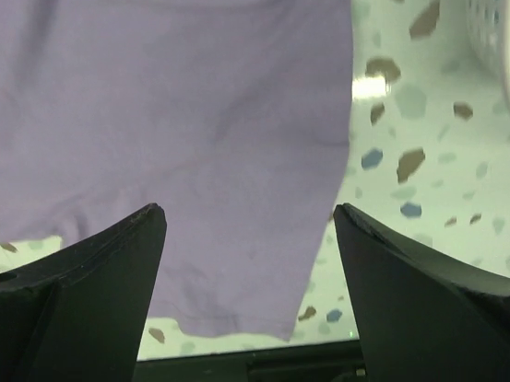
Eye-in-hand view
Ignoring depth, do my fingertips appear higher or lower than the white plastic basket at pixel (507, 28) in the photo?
lower
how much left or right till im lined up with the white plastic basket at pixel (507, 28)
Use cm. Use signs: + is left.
-8.9
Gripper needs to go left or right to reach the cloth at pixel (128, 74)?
left
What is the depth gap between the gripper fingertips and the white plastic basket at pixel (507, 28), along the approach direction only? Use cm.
3.3
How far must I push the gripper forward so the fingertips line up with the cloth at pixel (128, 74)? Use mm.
106
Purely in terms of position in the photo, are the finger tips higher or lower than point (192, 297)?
higher
